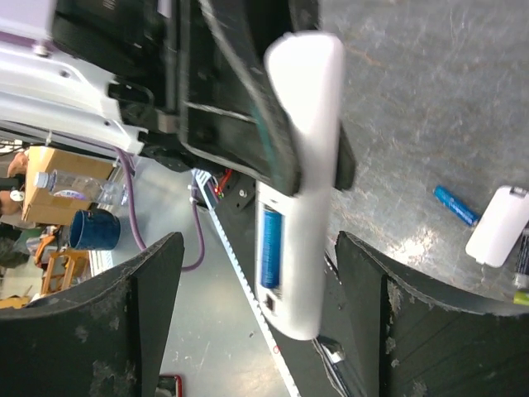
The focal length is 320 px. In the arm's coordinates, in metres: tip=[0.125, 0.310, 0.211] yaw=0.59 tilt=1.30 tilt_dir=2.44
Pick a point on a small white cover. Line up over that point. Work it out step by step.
Small white cover: pixel (496, 225)
Going straight down, the gripper lands at: (271, 240)
Gap right in the image ≈ 0.065 m
Gap up in the image ≈ 0.025 m
Image right, in the arm's axes = (cos(yaw), sin(yaw)) = (cos(0.59), sin(0.59)) = (0.831, 0.556)
Image up, in the arm's axes = (-sin(yaw), cos(yaw)) = (-0.556, 0.831)
Move = gap right × image right + gap up × image up = 0.065 × (0.831, 0.556) + 0.025 × (-0.556, 0.831) = (0.040, 0.057) m
New position = tip + move = (0.125, 0.310) + (0.040, 0.057) = (0.165, 0.367) m
Length of the move = √(0.040² + 0.057²) = 0.070 m
Lined up to begin with (within 0.02 m)? 0.070 ≥ 0.02, so no
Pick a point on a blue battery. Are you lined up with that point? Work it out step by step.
Blue battery: pixel (271, 248)
Going straight down, the gripper lands at: (271, 240)
Gap right in the image ≈ -0.002 m
Gap up in the image ≈ -0.003 m
Image right, in the arm's axes = (cos(yaw), sin(yaw)) = (cos(0.59), sin(0.59)) = (0.831, 0.556)
Image up, in the arm's axes = (-sin(yaw), cos(yaw)) = (-0.556, 0.831)
Move = gap right × image right + gap up × image up = -0.002 × (0.831, 0.556) + (-0.003) × (-0.556, 0.831) = (0.000, -0.004) m
New position = tip + move = (0.125, 0.310) + (0.000, -0.004) = (0.125, 0.306) m
Length of the move = √(0.000² + (-0.004)²) = 0.004 m
Lined up (within 0.02 m)? 0.004 < 0.02, so yes
